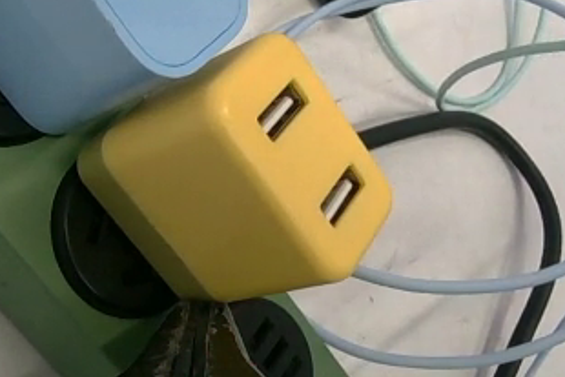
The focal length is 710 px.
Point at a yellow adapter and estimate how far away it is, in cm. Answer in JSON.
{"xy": [237, 177], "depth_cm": 10.8}
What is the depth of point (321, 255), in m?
0.112
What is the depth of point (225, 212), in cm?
11.3
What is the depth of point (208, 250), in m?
0.121
